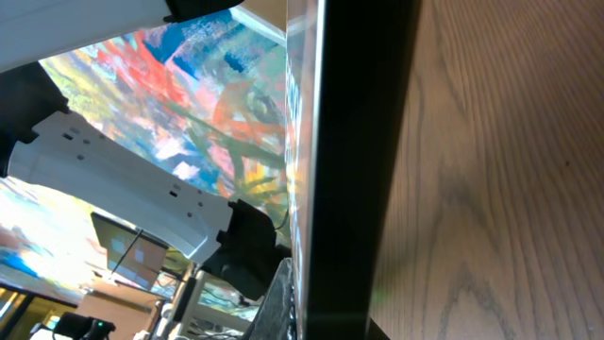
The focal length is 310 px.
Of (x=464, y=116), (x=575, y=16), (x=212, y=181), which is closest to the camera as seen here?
(x=575, y=16)

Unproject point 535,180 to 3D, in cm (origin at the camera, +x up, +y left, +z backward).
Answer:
(-0.9, -17.3, -22.2)

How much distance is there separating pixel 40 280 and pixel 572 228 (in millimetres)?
5612

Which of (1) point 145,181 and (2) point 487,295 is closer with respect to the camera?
(2) point 487,295

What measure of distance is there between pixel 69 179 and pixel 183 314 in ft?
4.528

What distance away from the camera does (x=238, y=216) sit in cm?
34.7

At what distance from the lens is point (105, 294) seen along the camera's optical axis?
3665 millimetres

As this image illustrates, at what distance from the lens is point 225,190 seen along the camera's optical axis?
139.3 cm

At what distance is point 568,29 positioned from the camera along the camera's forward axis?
9.92 inches

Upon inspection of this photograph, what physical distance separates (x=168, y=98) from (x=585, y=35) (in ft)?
3.419

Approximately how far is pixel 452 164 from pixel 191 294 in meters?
1.497

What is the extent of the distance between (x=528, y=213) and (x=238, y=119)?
91.9 centimetres

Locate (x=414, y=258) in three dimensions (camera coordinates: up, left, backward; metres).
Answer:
(-0.088, -0.113, -0.298)

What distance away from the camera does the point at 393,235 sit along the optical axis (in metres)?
0.343

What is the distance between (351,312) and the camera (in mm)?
52

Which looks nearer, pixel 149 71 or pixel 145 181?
pixel 145 181

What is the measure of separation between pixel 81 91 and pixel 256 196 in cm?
77.2

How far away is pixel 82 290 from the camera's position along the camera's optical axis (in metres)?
4.039

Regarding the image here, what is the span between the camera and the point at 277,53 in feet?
2.662

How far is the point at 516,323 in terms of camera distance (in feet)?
0.631

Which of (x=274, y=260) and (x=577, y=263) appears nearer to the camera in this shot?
(x=577, y=263)

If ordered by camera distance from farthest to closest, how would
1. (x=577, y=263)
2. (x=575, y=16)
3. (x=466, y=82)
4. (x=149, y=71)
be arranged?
(x=149, y=71) > (x=466, y=82) > (x=575, y=16) > (x=577, y=263)

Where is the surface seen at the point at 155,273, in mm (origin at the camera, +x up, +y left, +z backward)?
(-734, 1005, -2129)
